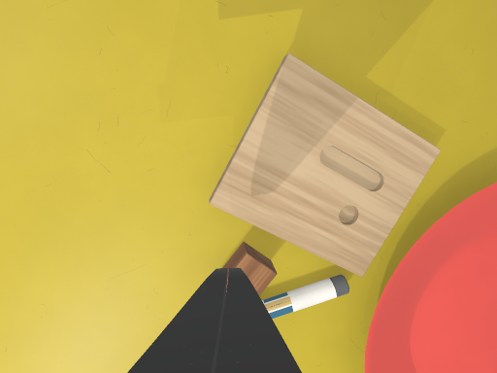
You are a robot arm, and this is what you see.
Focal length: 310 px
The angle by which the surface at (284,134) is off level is 0 degrees.
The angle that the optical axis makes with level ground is 76 degrees.
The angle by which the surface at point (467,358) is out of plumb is 90 degrees.
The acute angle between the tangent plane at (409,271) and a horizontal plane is 22 degrees.
